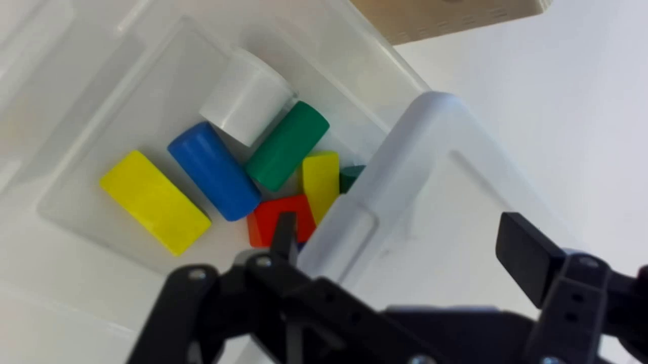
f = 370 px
Estimate the camera's range to the yellow block at pixel x=155, y=202. Reply in plain English. The camera sees the yellow block at pixel x=155, y=202 at a depth of 8.8 inches.
what is distance between the point at x=468, y=63 and the point at x=84, y=207
Reply in plain English. The straight-line distance between the point at x=468, y=63 and the point at x=84, y=207 is 12.5 inches.
how far away is the yellow block at pixel x=155, y=202 from the red block at pixel x=267, y=214
Reply in plain English. The 3D distance between the red block at pixel x=267, y=214 and the yellow block at pixel x=155, y=202 comes to 2.7 inches.
Could you estimate how far the point at x=84, y=207 is from the camera? Reply in plain English. The depth of the point at x=84, y=207 is 8.9 inches.
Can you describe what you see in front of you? I see a translucent plastic bin holding several colourful blocks and cylinders, with a whitish plastic lid or container partly over it and my black gripper at the bottom of the view.
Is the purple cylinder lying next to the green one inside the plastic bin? No purple one; it's blue.
